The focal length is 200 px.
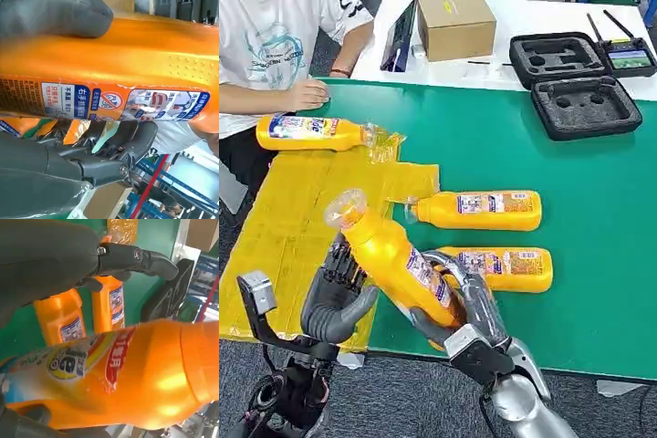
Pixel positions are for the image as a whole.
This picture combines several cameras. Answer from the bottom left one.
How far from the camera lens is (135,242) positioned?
1.705 ft

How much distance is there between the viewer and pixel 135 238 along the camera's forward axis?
1.671 feet

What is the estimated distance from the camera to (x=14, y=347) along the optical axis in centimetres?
33.1

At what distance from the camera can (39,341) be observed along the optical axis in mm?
376

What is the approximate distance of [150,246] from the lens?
612 millimetres

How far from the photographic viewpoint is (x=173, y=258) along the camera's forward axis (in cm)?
84.0
